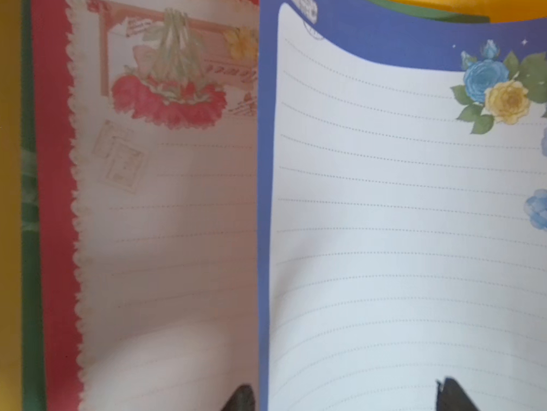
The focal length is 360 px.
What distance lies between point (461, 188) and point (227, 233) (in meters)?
0.09

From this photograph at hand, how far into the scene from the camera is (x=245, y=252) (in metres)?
0.13

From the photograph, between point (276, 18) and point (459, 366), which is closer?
point (276, 18)

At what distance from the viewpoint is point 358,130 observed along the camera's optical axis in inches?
5.21

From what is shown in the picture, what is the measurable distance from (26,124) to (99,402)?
3.12 inches

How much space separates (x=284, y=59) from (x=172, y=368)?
10.1 cm

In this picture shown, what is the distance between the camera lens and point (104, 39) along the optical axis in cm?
11.9

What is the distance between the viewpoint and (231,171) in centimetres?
13.0

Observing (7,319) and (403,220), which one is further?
(403,220)

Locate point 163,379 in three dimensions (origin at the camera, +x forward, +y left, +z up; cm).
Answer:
(12.8, 3.3, -5.2)

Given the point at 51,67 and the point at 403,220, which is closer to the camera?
the point at 51,67

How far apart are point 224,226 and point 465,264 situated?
96 mm

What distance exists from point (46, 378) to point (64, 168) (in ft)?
0.19

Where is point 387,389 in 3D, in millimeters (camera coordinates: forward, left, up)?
(144, -47, -69)

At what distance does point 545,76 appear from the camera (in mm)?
113

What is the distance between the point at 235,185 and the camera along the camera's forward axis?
13.0 centimetres

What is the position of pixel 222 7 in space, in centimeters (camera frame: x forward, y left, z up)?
(12.6, 1.6, 6.3)

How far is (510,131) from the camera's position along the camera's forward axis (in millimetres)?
123

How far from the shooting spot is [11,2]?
0.373ft

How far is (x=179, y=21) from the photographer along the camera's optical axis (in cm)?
12.4
